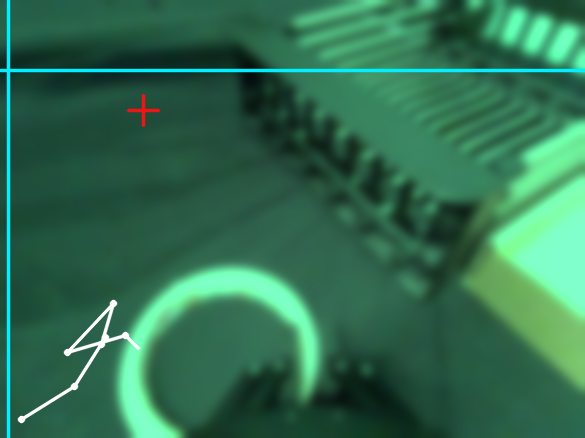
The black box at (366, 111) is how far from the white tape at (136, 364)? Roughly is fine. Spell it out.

seventeen centimetres

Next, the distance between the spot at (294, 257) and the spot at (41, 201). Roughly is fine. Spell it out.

nineteen centimetres

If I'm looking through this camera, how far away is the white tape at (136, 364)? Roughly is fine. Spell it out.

seventeen centimetres

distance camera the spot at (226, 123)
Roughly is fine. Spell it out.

thirty-two centimetres

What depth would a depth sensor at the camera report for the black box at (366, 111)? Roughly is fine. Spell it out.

seventeen centimetres

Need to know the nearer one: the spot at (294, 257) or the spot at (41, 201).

the spot at (294, 257)

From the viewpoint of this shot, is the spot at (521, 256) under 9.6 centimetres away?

no

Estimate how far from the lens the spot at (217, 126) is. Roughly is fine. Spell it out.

thirty-two centimetres

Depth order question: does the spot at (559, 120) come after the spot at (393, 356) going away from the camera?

yes

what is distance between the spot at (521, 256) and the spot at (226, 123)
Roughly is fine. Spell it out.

twenty-five centimetres

